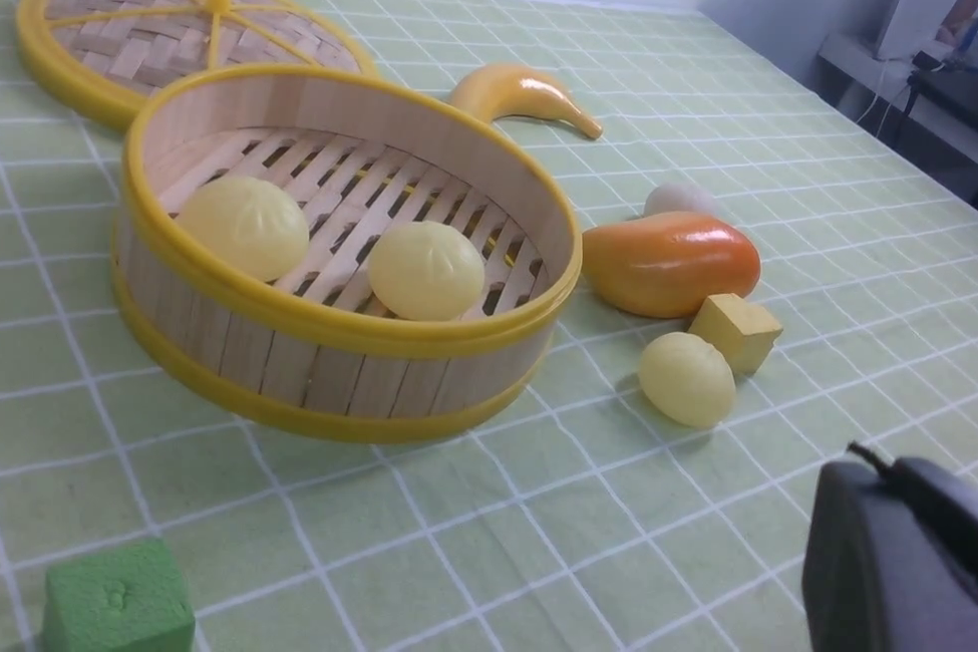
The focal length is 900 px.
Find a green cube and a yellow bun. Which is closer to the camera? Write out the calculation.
Green cube: at (119, 610), depth ~ 27.0 cm
Yellow bun: at (685, 374), depth ~ 47.3 cm
Comparison: 27.0 < 47.3
Closer: green cube
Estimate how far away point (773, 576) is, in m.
0.428
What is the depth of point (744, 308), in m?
0.543
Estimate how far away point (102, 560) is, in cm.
28.0
